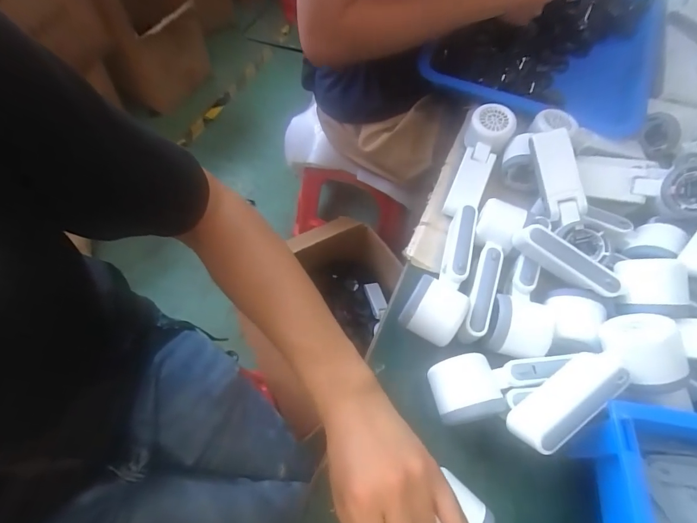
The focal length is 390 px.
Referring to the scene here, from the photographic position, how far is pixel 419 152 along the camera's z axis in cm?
73.1

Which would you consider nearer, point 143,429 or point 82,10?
point 143,429

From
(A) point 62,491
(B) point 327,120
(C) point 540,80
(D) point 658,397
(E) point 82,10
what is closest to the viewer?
(D) point 658,397

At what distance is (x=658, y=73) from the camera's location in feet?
1.957

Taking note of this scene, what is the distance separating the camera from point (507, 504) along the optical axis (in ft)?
1.130

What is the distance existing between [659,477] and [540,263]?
0.664ft

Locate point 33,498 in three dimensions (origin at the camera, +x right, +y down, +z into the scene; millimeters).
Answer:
(-308, 232, 381)

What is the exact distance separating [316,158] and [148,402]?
60.4cm

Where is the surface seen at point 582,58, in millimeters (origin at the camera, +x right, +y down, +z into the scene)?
(378, -327, 630)

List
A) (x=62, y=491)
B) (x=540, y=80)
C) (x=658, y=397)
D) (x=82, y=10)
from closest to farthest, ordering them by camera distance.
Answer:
(x=658, y=397), (x=62, y=491), (x=540, y=80), (x=82, y=10)

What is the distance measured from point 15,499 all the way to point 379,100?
0.690m

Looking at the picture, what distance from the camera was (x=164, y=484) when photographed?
0.424 m

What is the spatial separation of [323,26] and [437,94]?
0.228 metres

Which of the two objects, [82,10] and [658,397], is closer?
[658,397]

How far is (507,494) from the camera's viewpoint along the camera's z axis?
348 mm

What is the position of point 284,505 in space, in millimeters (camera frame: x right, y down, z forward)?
(-69, 266, 424)

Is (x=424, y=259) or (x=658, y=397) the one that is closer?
(x=658, y=397)

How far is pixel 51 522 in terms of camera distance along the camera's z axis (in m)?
0.379

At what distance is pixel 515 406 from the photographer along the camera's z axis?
1.122 ft

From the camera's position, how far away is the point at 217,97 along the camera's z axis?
1.420 metres

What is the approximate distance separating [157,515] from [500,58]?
0.749 m

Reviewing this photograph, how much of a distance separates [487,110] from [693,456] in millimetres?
410

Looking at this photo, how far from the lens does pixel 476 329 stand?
0.380 meters
